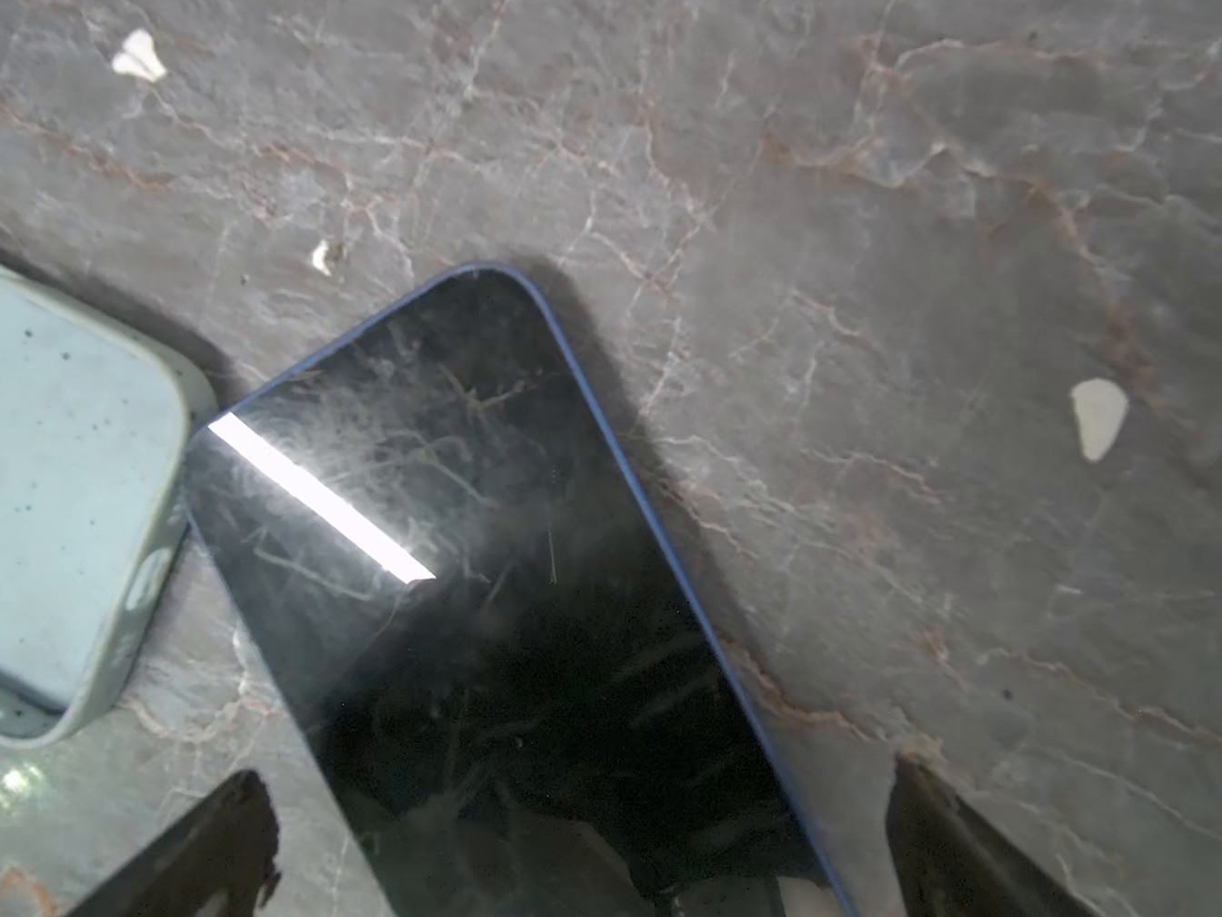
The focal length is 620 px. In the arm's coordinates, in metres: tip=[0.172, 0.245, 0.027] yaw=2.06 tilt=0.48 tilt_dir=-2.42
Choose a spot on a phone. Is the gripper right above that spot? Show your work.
Phone: at (422, 517)
Where the gripper would land: (575, 775)
Error right in the picture: about -0.026 m
Error up in the picture: about 0.041 m
Picture right, in the arm's axes = (cos(yaw), sin(yaw)) = (cos(2.06), sin(2.06)) = (-0.470, 0.883)
Picture up, in the arm's axes = (-sin(yaw), cos(yaw)) = (-0.883, -0.470)
Move = error right * picture right + error up * picture up = -0.026 * (-0.470, 0.883) + 0.041 * (-0.883, -0.470) = (-0.024, -0.042) m
Target = tip + move = (0.172, 0.245) + (-0.024, -0.042) = (0.148, 0.203) m
Distance to move = sqrt((-0.024)^2 + (-0.042)^2) = 0.048 m
Lined up (within 0.02 m)? 0.048 >= 0.02, so no
